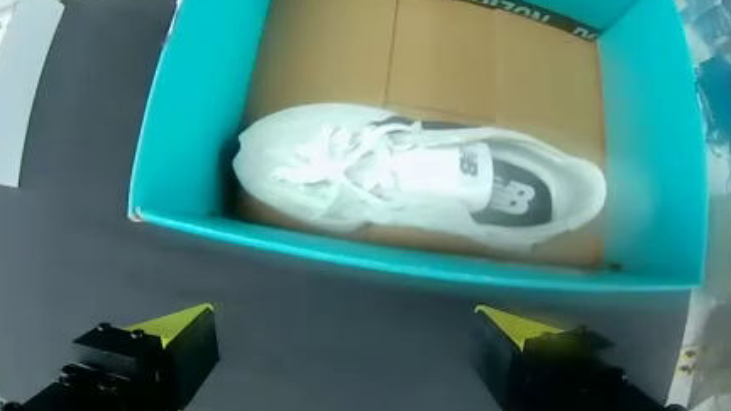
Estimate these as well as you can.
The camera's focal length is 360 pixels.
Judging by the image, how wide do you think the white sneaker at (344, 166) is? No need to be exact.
0.07 m.
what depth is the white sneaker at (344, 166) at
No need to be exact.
0.24 m.
